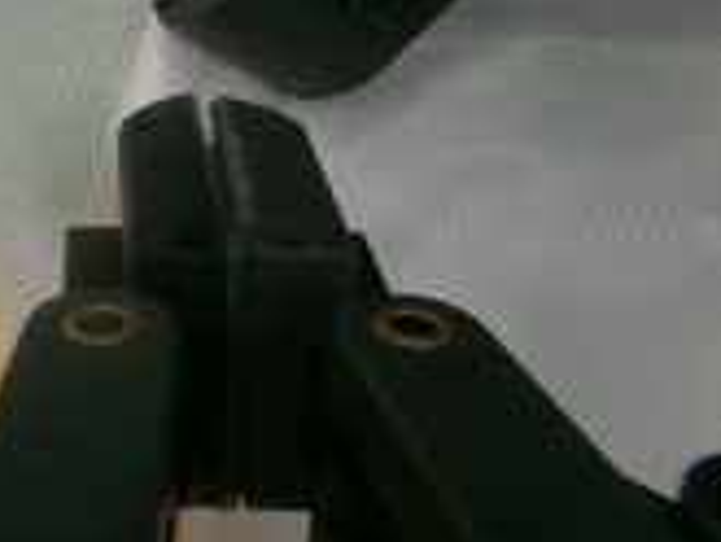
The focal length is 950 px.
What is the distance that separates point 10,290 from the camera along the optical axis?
104mm

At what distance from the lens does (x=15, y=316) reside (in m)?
0.104

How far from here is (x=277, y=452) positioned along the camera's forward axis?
0.243ft

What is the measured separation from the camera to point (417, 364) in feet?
0.202

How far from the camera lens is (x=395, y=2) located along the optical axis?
100mm

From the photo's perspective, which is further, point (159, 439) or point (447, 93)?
point (447, 93)

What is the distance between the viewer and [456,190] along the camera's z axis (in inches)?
4.89

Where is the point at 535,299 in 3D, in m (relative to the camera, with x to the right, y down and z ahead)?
(0.020, 0.003, 0.124)

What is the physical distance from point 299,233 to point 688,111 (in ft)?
0.269

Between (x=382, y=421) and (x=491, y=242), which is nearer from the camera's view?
(x=382, y=421)

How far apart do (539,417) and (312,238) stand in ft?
0.067

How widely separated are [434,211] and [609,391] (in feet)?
0.097

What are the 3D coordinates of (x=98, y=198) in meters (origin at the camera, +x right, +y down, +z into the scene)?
(-0.031, -0.008, 0.110)

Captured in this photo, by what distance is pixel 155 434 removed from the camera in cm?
5.3

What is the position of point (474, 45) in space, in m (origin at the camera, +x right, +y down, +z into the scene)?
(0.014, -0.030, 0.130)

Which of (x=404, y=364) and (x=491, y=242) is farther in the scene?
(x=491, y=242)

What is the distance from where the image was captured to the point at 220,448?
7.4 cm

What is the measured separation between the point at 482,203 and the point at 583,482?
0.242 ft

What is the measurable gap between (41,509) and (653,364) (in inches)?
3.71

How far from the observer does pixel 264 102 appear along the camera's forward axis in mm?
115
